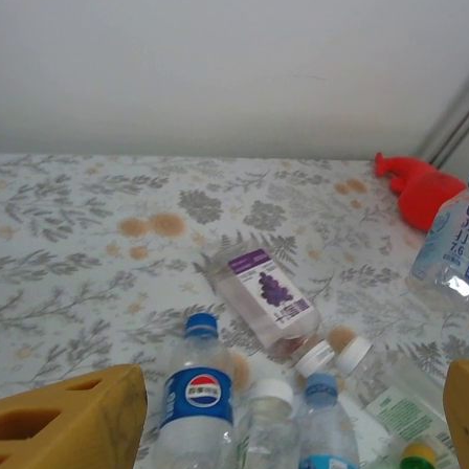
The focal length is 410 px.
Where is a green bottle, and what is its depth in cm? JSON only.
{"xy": [418, 465], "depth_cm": 37.2}
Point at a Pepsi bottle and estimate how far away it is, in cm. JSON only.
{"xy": [194, 448], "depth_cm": 28.0}
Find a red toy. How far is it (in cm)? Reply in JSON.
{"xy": [422, 187], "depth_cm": 67.3}
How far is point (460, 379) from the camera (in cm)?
8.6
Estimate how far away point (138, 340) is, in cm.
38.2
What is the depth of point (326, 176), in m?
0.710
